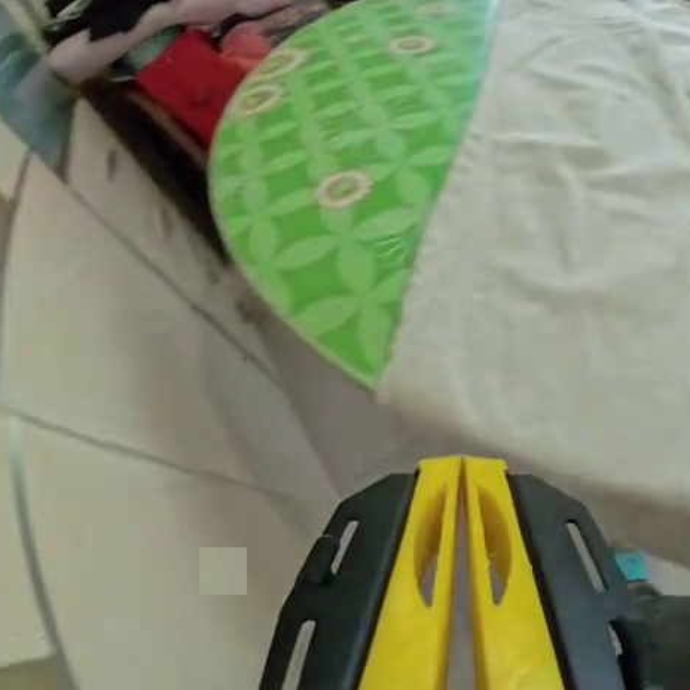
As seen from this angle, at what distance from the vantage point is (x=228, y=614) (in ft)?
1.407

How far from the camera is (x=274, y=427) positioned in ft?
3.307

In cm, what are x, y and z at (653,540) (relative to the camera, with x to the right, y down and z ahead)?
(27.0, 16.0, 26.9)

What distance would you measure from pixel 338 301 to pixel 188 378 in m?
0.451

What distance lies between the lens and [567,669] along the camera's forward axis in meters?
0.047

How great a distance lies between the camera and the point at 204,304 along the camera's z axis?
1060 millimetres

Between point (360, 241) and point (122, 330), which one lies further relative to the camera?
point (122, 330)

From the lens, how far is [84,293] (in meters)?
0.582

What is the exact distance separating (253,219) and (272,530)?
1.596 feet

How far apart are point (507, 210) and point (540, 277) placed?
0.087 metres

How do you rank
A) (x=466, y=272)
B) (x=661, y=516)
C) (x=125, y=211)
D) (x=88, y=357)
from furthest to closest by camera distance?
1. (x=125, y=211)
2. (x=88, y=357)
3. (x=466, y=272)
4. (x=661, y=516)

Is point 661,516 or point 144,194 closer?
point 661,516

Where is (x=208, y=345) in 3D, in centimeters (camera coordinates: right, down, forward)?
(-30.2, -0.8, 93.1)

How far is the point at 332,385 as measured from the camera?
127.3cm

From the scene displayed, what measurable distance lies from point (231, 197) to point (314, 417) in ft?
2.709

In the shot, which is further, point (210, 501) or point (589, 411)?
point (210, 501)

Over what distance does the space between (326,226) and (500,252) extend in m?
0.183

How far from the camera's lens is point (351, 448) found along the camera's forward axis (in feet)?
3.858

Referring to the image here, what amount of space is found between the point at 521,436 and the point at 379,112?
0.473 m

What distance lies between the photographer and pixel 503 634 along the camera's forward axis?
0.057 metres

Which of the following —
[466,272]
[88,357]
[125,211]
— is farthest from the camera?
[125,211]

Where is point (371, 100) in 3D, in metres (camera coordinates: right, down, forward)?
(0.020, -0.354, 0.568)

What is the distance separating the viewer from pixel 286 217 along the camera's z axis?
0.478m
